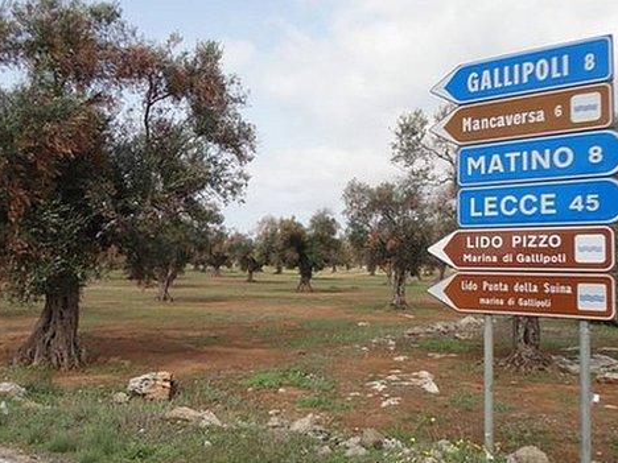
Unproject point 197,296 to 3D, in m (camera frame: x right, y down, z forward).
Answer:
(-9.08, 5.26, 55.48)

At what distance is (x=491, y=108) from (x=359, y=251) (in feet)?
132

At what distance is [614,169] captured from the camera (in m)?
5.79

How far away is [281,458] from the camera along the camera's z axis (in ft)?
22.9

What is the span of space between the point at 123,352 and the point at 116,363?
2.40 meters

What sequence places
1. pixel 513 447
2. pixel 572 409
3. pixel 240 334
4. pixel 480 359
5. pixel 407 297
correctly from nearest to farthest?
pixel 513 447 < pixel 572 409 < pixel 480 359 < pixel 240 334 < pixel 407 297

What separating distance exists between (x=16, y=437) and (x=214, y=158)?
14346 mm

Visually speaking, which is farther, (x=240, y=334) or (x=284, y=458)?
(x=240, y=334)

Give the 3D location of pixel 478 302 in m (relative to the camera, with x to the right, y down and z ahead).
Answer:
(1.65, 0.70, 6.78)

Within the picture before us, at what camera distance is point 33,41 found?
1894cm

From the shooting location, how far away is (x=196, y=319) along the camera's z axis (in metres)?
34.0

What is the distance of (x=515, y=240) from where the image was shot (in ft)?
21.3

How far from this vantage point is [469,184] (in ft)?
22.6

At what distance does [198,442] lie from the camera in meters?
7.60

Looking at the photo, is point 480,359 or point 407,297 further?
point 407,297

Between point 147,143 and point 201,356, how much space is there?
6.78 m

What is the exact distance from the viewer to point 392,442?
869 cm

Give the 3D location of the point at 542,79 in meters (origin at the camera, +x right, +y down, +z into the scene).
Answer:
(2.11, -1.38, 6.32)

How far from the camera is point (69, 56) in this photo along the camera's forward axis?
1858 centimetres

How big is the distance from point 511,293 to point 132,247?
1612 centimetres

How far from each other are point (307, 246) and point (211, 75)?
44796 millimetres

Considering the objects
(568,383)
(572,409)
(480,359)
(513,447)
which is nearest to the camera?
(513,447)

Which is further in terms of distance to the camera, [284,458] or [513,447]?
[513,447]
